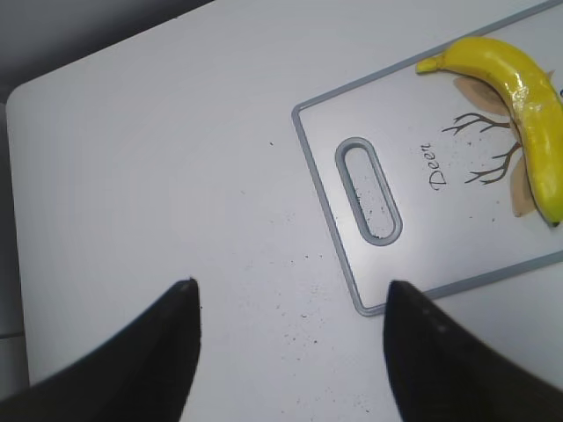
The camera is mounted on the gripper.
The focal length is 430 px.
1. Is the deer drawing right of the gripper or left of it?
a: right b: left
a
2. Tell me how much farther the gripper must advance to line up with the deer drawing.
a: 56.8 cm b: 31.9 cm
b
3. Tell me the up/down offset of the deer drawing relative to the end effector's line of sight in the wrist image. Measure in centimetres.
Up: 1.8 cm
